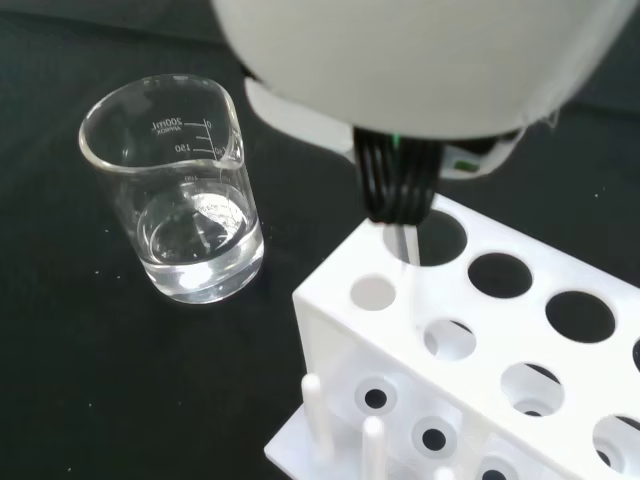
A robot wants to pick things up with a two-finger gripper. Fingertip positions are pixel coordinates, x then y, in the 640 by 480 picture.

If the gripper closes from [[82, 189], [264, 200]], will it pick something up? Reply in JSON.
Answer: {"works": true}

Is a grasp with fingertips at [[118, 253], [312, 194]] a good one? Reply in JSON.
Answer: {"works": false, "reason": "slips"}

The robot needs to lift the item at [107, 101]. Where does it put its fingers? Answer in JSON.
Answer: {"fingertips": [[78, 198], [263, 141]]}

